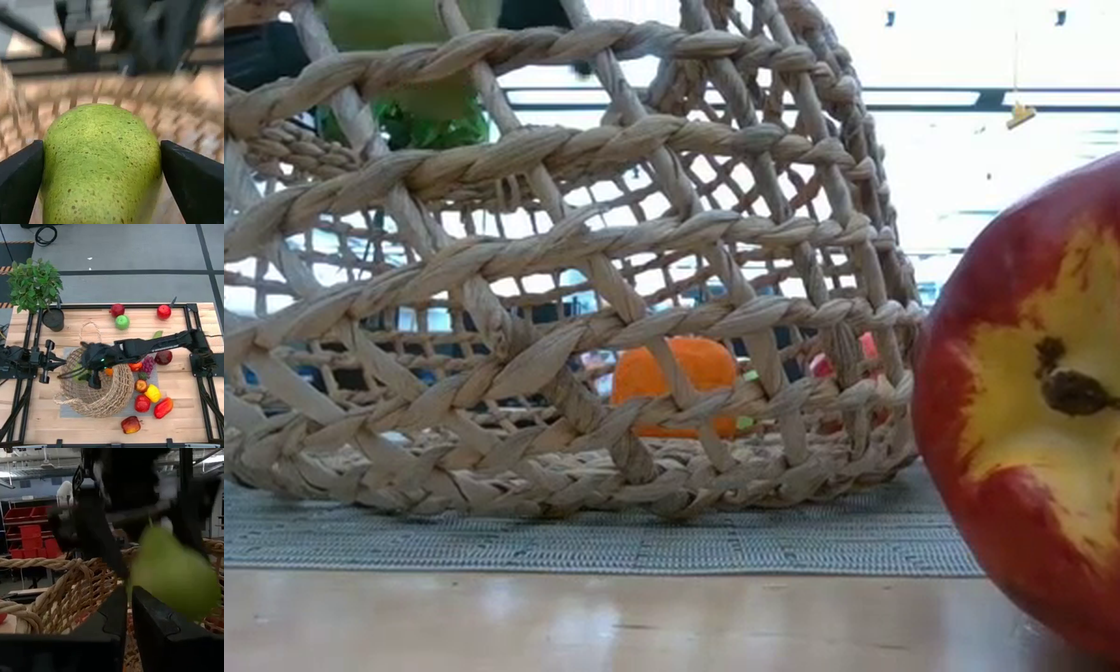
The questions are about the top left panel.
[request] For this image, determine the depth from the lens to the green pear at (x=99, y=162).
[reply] Roughly 8.5 cm.
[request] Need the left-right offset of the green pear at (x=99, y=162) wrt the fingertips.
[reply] Left: 0.5 cm.
